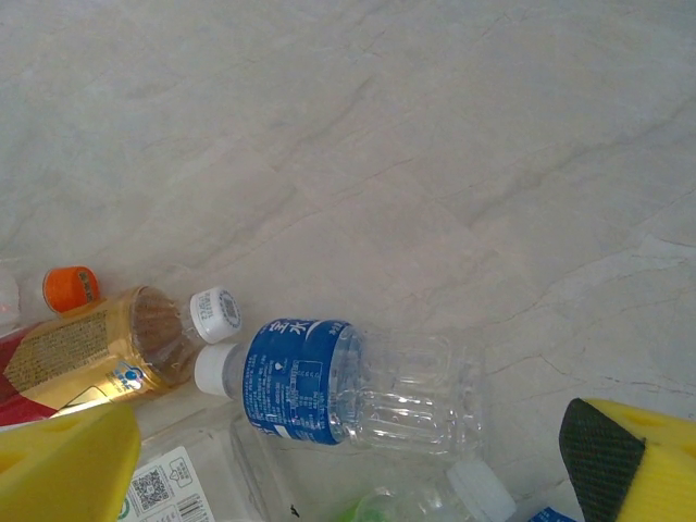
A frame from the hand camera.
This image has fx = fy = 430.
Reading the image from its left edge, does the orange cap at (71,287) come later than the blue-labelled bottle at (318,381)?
no
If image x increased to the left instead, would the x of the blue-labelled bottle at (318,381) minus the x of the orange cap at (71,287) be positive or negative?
negative
